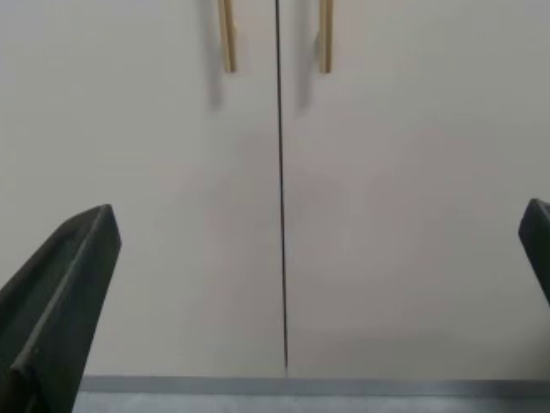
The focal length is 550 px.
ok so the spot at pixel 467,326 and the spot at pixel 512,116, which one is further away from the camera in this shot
the spot at pixel 467,326

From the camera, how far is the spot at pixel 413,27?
roughly 0.480 metres

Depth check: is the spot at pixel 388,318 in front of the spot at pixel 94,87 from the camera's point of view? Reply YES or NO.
NO

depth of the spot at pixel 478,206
roughly 0.587 metres

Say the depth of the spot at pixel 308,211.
roughly 0.600 metres

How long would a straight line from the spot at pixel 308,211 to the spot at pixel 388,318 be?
roughly 0.203 metres

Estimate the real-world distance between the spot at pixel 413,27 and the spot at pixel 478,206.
roughly 0.213 metres

